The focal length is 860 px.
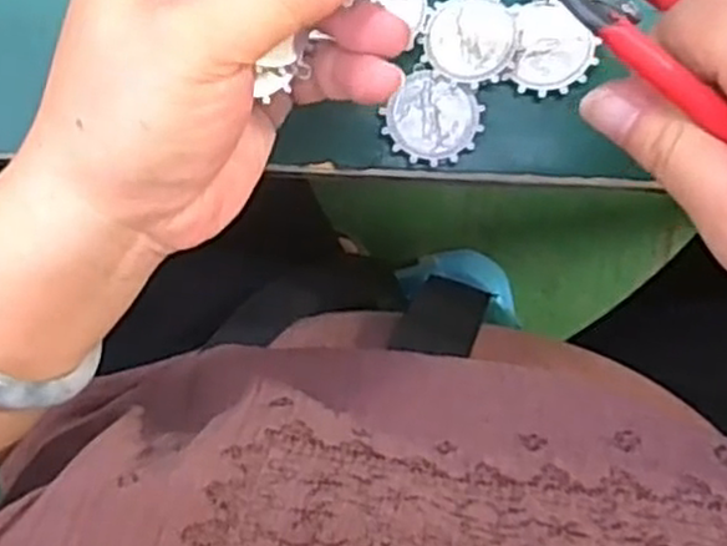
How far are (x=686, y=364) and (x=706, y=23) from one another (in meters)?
0.336

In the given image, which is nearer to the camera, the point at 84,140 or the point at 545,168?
the point at 84,140

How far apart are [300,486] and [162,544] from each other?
4.3cm

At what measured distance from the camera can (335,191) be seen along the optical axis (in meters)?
1.063

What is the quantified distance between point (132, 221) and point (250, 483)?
7.6cm

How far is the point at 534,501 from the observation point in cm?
23.9

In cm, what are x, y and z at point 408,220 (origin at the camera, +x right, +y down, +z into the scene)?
(5.3, -6.4, 104.3)

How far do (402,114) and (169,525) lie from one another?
0.159 m

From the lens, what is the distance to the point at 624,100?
232 mm

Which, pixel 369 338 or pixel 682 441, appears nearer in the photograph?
pixel 682 441

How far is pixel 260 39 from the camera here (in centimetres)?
20.7

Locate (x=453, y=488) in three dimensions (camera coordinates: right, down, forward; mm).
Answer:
(24, 59, 243)

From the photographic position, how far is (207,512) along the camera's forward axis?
0.215 m

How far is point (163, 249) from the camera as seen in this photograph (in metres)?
0.236

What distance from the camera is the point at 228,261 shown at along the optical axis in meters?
0.407

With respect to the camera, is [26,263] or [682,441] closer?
[26,263]

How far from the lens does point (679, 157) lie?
0.739 ft

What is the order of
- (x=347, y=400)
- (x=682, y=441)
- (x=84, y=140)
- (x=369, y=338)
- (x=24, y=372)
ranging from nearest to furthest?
(x=84, y=140), (x=24, y=372), (x=682, y=441), (x=347, y=400), (x=369, y=338)

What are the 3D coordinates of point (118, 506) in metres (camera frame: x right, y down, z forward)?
(-0.062, 0.059, 0.214)

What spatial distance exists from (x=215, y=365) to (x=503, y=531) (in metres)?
0.145

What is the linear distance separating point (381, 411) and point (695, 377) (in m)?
0.294

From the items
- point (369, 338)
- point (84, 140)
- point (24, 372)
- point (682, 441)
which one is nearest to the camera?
point (84, 140)

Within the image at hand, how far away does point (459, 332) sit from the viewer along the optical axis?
37.5 centimetres
